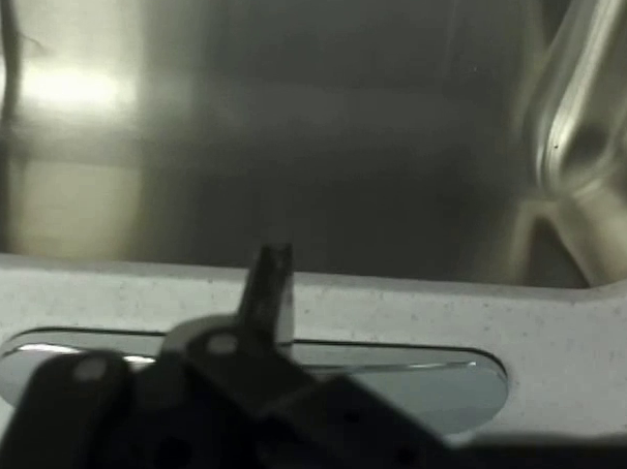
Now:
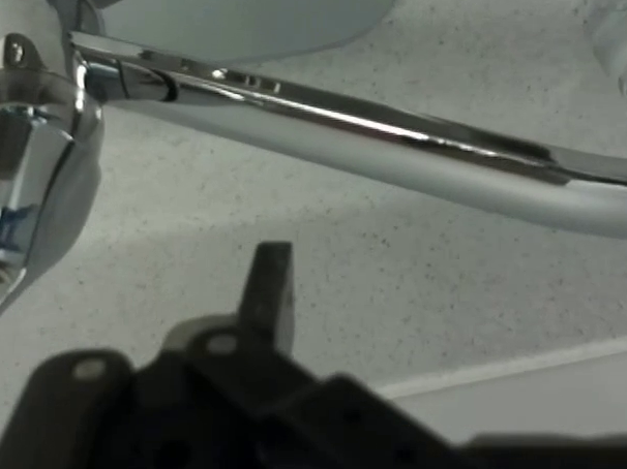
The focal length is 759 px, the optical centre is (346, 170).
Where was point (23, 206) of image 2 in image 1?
out of view
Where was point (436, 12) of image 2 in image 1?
[522, 417]
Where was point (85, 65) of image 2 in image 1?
hidden
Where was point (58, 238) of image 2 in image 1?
out of view
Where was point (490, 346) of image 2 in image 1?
out of view
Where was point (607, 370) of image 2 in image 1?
out of view
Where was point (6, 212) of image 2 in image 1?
out of view
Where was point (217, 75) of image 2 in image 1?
out of view
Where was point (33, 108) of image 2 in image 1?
out of view
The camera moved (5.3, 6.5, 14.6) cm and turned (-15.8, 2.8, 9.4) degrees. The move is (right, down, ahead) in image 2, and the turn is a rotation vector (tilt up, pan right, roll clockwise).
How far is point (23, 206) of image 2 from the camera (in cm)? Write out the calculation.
In image 1: out of view, so can't triangulate
Depth by eye ~ 18.1 cm
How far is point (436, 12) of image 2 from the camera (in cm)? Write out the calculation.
In image 1: (522, 417)
Lens distortion: small
Corrected for the turn = (522, 417) rotated by (15.8, -2.8, -9.4) degrees = (496, 172)
Disparity in y = 172 - 12 = 160 px
Pixels from centre = 172 - 170 = 2 px
Depth = (focal length * move down - pixels from centre * move ahead) / disparity = (759 * 6.5 - 2 * 14.6) / 160 = (4933.5 - 29.2) / 160 = 4904.3 / 160 = 30.7 cm
